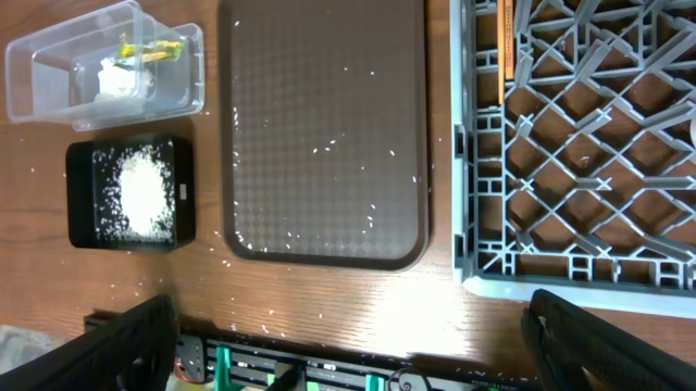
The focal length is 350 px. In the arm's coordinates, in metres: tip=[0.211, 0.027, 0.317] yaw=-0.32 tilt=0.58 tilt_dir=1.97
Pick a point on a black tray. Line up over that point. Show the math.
Black tray: pixel (322, 58)
Where the gripper would land: (451, 233)
Offset right in the picture: about -0.175 m
Offset up in the picture: about 0.211 m
Picture right, in the arm's axes = (cos(yaw), sin(yaw)) = (cos(-0.32), sin(-0.32)) = (0.949, -0.315)
Picture up, in the arm's axes = (-sin(yaw), cos(yaw)) = (0.315, 0.949)
Move = offset right * picture right + offset up * picture up = -0.175 * (0.949, -0.315) + 0.211 * (0.315, 0.949) = (-0.100, 0.255) m
Goal = tip + move = (0.211, 0.027) + (-0.100, 0.255) = (0.111, 0.282) m
Distance to move = sqrt((-0.100)^2 + 0.255^2) = 0.274 m
Lined up before the move (within 0.02 m)? 0.274 >= 0.02, so no
